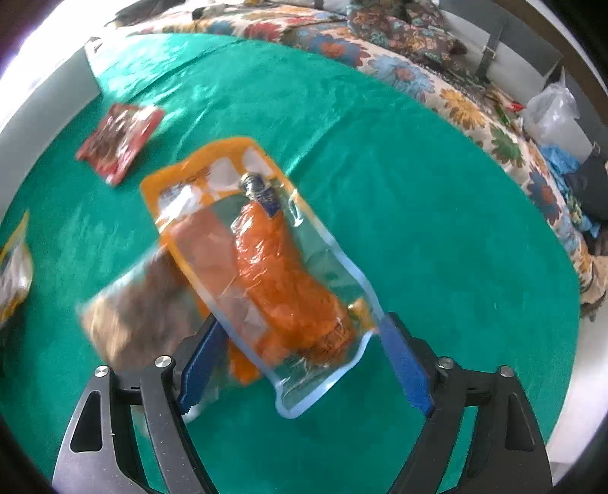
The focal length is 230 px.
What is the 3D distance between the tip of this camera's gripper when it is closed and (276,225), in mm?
53

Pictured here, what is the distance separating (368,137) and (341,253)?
0.372 feet

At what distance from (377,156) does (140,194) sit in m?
0.187

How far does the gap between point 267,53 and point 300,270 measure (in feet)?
0.974

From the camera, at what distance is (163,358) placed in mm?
68

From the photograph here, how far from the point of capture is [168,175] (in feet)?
0.447

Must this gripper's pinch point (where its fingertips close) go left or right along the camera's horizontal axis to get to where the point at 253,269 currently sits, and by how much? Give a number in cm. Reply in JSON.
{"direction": "left", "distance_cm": 2.5}

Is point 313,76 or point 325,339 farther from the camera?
point 313,76

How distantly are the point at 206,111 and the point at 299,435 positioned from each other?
256 millimetres

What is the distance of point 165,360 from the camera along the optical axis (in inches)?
2.65

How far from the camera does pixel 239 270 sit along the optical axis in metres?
0.119

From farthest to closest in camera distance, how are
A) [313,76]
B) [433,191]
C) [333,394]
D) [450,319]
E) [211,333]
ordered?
1. [313,76]
2. [433,191]
3. [450,319]
4. [333,394]
5. [211,333]

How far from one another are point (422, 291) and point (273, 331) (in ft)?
0.319

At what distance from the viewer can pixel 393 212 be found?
0.507 feet

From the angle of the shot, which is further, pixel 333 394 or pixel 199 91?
pixel 199 91

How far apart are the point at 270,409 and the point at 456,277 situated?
15.1 centimetres

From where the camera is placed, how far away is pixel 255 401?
0.345 ft

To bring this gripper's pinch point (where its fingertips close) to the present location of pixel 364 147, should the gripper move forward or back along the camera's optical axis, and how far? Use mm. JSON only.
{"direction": "forward", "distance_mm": 45}

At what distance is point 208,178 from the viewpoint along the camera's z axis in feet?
0.463

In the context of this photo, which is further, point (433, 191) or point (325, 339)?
point (433, 191)

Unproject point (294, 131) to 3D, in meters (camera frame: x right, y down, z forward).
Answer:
(-0.005, -0.096, 0.172)

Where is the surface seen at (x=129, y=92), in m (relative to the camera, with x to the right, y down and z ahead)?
(-0.220, -0.204, 0.187)

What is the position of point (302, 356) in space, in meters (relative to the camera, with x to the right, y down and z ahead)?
(0.001, 0.052, 0.108)

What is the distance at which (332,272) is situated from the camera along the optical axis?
132 mm

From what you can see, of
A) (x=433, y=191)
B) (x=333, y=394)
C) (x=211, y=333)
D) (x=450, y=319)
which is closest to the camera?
(x=211, y=333)

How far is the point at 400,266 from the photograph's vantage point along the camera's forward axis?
0.141m

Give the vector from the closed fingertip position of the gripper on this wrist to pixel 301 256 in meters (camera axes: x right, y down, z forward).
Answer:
(-0.001, -0.033, 0.002)
